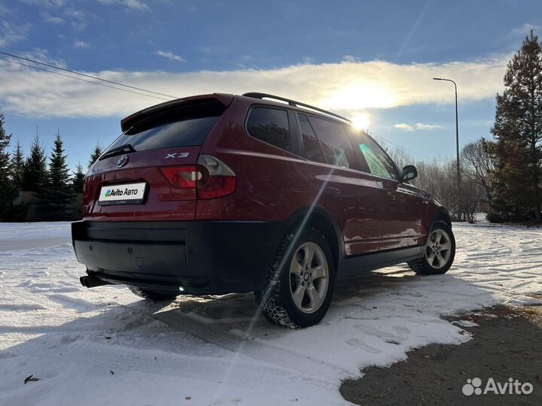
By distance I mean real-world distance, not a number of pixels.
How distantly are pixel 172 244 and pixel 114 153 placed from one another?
45.7 inches

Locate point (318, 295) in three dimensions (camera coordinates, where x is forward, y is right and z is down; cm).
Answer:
(330, 40, 78)

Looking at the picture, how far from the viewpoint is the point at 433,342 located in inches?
113

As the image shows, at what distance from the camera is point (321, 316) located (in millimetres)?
3250

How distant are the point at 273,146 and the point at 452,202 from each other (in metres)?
31.9

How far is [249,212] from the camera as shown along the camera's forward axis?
2.68m

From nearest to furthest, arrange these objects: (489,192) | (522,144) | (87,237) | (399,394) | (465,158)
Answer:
(399,394), (87,237), (522,144), (489,192), (465,158)

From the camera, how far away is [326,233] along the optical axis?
11.5 feet

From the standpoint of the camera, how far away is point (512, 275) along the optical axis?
209 inches

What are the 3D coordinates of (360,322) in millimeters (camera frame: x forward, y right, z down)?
(3277, 754, 1000)

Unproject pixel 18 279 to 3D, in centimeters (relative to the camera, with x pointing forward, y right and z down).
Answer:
(520, -336, 102)

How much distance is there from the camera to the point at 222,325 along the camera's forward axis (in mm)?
3232

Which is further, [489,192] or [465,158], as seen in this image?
[465,158]

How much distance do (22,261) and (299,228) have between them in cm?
614

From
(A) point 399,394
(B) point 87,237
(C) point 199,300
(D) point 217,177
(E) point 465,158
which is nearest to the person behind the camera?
(A) point 399,394

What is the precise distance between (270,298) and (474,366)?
4.61 feet

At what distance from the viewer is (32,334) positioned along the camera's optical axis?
120 inches

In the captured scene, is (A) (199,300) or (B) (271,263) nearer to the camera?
(B) (271,263)

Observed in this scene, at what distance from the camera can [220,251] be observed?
2516 millimetres

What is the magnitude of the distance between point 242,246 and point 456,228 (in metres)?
17.8

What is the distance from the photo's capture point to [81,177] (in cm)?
3512

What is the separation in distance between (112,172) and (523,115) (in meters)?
27.0

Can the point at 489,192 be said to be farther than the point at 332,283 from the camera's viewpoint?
Yes
